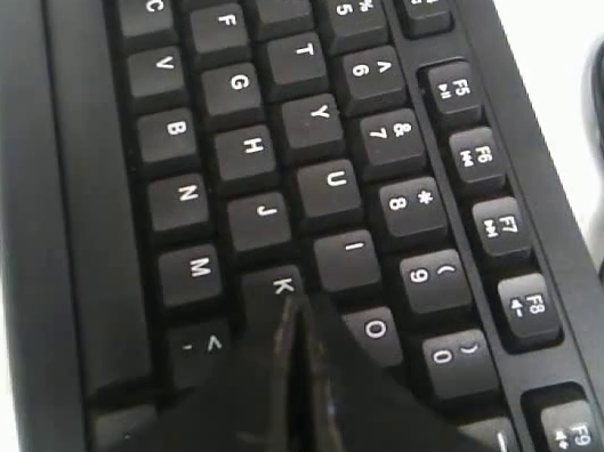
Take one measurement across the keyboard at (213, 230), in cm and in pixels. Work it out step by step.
Real size ~ 14.4 cm
Edges: (0, 230), (578, 230)
Size in the image = 578 - 0 = 578 px
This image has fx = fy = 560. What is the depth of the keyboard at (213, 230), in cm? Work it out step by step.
Depth = focal length * real size / size in the image = 560 * 14.4 / 578 = 14.0 cm
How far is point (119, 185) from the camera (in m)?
0.143
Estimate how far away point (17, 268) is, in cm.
14.2
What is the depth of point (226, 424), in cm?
6.7
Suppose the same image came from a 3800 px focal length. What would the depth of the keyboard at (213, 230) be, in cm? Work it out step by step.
Depth = focal length * real size / size in the image = 3800 * 14.4 / 578 = 94.7 cm
